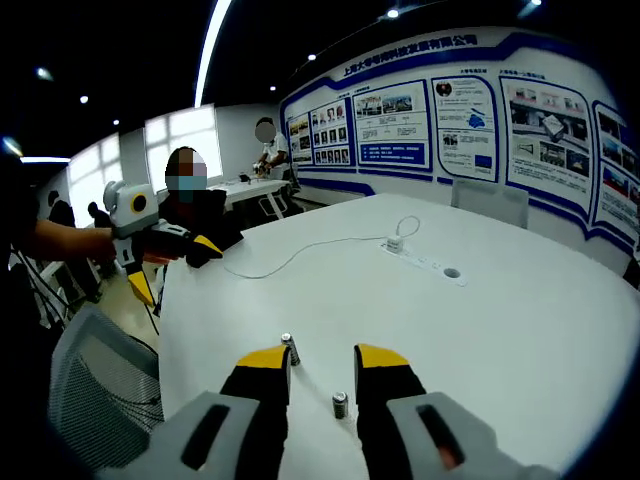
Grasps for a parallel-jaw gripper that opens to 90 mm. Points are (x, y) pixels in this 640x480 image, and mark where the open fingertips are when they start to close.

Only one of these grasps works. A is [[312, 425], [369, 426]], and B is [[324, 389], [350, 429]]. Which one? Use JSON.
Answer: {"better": "B", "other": "misses"}

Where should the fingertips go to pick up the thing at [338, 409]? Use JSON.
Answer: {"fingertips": [[313, 407], [368, 405]]}

